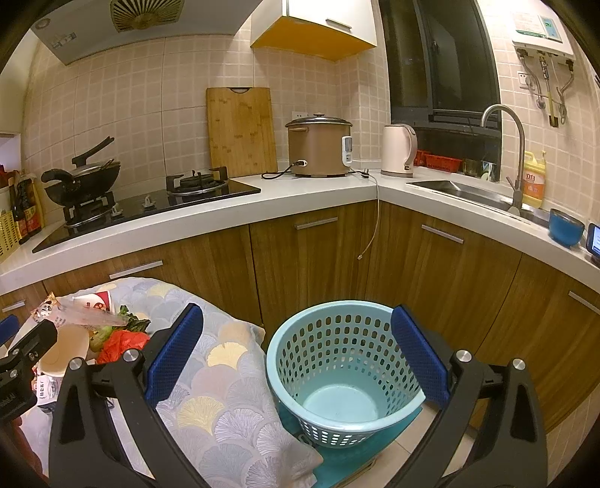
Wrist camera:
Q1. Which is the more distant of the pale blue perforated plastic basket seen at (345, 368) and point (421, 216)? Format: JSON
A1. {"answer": "point (421, 216)"}

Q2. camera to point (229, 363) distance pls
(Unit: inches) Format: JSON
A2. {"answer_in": 10.2}

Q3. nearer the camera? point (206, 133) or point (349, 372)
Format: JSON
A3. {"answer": "point (349, 372)"}

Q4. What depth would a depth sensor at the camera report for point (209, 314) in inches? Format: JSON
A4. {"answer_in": 13.4}

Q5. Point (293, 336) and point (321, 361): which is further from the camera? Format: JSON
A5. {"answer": "point (321, 361)"}

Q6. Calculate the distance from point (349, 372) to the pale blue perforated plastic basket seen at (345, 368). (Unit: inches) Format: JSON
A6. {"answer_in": 0.7}

